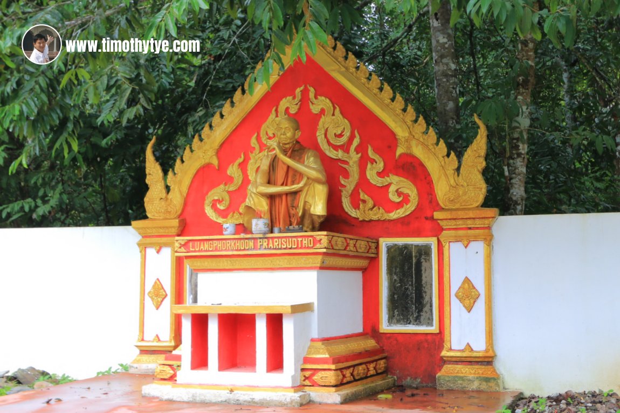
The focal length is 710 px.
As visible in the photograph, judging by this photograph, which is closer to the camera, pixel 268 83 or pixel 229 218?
pixel 268 83

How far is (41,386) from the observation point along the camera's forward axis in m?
7.28

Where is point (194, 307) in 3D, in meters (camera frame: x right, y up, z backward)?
(-1.01, -0.89, -6.23)

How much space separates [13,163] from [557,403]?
6.37 m

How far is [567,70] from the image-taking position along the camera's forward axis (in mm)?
10102

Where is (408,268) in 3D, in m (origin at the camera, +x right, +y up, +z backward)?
(0.99, -0.63, -7.16)

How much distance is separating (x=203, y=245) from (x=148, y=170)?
182 cm

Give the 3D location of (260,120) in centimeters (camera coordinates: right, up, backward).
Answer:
(-54, 94, -778)

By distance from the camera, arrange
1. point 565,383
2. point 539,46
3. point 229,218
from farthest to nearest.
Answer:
point 539,46, point 229,218, point 565,383

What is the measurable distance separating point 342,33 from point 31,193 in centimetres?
539

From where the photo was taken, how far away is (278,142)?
7.03 metres

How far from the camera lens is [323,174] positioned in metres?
6.90

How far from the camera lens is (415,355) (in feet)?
23.2

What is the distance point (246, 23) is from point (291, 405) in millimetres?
5054

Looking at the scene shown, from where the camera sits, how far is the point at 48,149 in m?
9.84

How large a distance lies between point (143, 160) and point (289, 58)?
3625mm

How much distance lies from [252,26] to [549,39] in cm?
403

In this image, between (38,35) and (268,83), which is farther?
(38,35)

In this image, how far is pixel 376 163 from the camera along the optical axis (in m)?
7.36

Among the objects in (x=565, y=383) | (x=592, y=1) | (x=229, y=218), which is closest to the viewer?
(x=592, y=1)

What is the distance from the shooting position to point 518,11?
5.20 m

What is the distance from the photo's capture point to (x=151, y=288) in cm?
796

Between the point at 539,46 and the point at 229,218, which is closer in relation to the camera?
the point at 229,218
